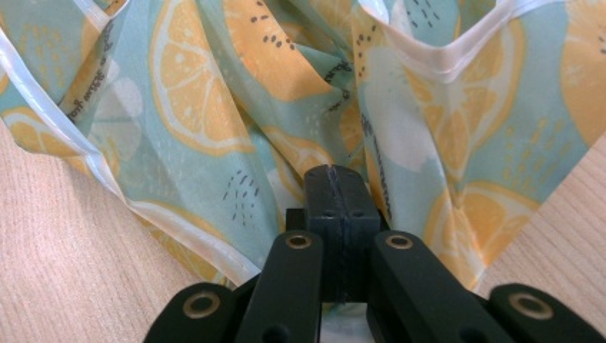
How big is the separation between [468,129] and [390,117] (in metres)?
0.04

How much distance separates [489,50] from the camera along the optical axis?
0.11 metres

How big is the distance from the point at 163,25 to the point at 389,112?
0.08 meters

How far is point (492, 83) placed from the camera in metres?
0.11

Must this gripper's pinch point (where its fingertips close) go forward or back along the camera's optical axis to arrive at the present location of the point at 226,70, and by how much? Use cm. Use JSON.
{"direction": "forward", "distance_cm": 2.1}

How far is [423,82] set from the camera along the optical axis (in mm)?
109

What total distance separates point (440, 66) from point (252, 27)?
7.7 centimetres

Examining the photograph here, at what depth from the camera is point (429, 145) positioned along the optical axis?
0.09 metres

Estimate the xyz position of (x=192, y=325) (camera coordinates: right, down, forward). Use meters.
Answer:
(-0.018, 0.025, 0.051)

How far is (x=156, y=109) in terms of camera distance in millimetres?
100

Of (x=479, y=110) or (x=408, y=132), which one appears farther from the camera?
(x=479, y=110)

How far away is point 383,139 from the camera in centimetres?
9.1

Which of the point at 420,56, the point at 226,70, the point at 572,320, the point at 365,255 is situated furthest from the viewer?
the point at 226,70

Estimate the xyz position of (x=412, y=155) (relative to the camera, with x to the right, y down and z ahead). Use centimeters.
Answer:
(3.2, -0.5, 8.9)

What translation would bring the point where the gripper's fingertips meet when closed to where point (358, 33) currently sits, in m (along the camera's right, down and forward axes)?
(0.011, -0.057, 0.000)

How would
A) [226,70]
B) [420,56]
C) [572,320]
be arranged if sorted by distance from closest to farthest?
[572,320]
[420,56]
[226,70]

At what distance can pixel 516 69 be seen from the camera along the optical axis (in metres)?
0.11

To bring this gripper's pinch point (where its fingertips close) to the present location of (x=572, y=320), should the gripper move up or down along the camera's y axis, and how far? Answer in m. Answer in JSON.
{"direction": "down", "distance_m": 0.018}

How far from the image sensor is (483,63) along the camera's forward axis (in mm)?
108

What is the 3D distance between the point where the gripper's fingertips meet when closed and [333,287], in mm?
39

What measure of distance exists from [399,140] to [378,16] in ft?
0.16

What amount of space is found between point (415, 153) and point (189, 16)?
8.9 cm

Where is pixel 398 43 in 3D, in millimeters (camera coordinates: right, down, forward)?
(32, -43, 105)

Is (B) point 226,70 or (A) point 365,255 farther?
(B) point 226,70

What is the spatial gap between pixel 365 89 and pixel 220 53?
0.06m

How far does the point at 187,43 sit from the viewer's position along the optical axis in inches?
3.94
